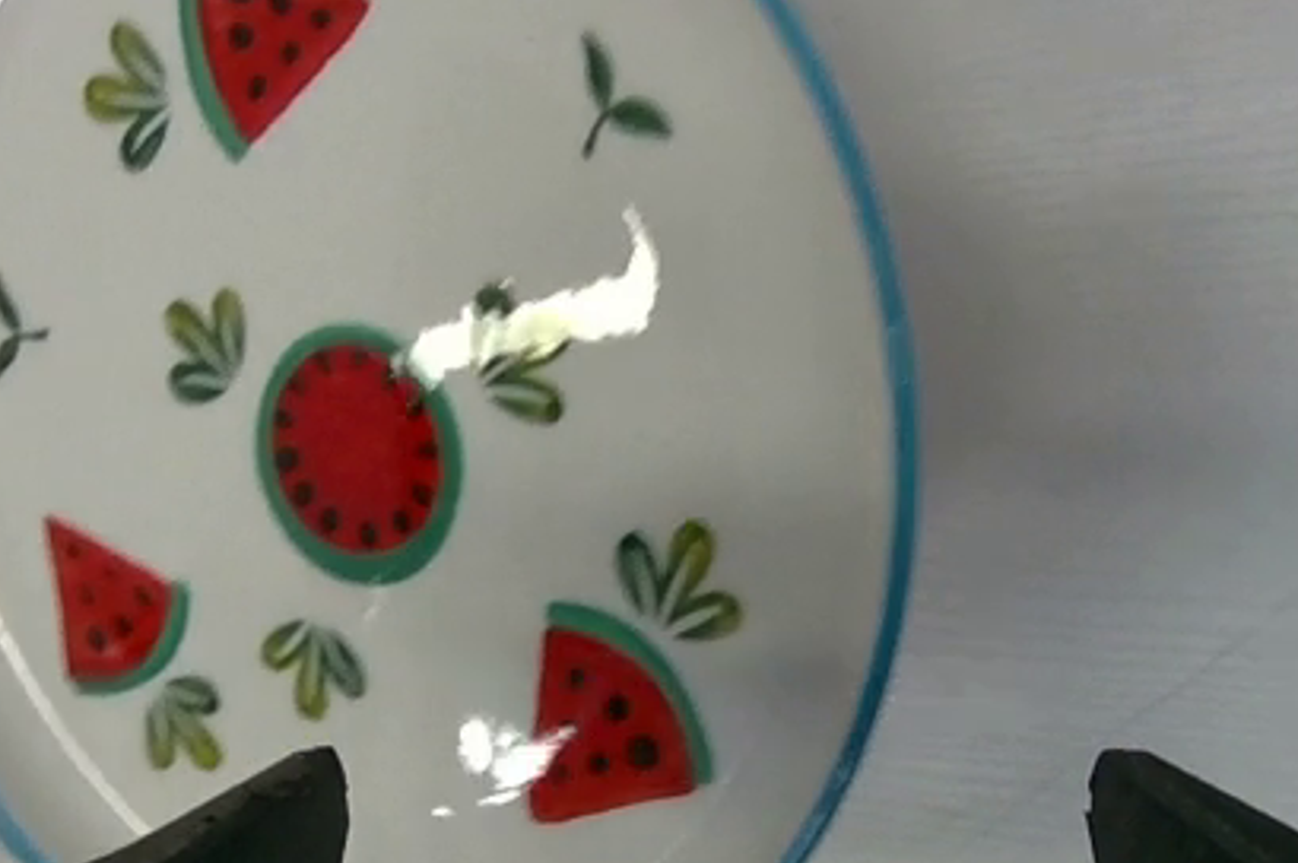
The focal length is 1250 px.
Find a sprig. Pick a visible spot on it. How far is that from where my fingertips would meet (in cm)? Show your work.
Where the fingertips would meet: at (709, 785), depth ≈ 14.9 cm
Sprig: at (128, 96), depth ≈ 21.6 cm
Ahead = object depth - fingertip depth = 21.6 - 14.9 = 6.7 cm
Right of the fingertips ≈ -10.2 cm
Down from the fingertips ≈ -10.9 cm
Total distance = √(ahead² + right² + down²) = √(6.7² + (-10.2)² + (-10.9)²) = 16.4 cm
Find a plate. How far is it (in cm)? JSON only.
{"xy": [353, 334], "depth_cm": 21.0}
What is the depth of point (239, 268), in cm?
21.6
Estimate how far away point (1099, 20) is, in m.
0.23
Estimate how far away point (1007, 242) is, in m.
0.25
